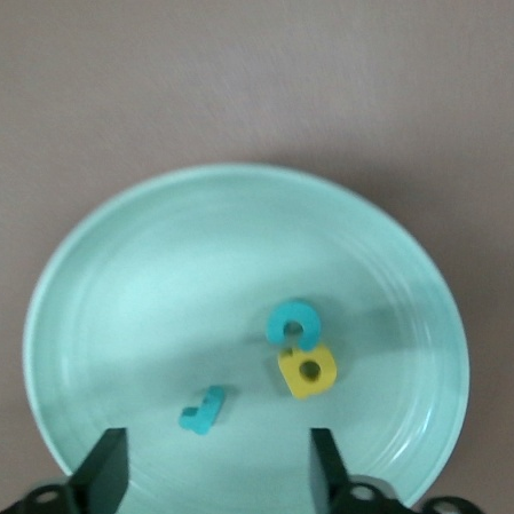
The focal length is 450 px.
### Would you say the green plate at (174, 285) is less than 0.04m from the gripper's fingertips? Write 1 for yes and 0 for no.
0

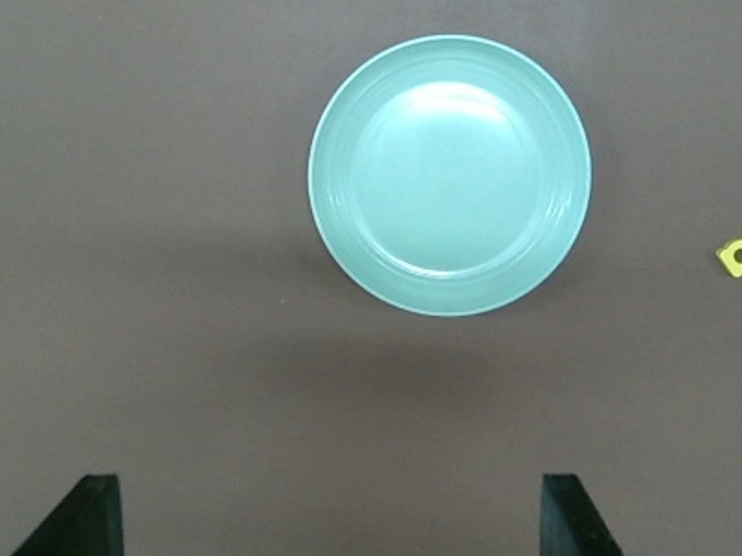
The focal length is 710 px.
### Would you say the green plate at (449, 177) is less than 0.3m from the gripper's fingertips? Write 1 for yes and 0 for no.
0

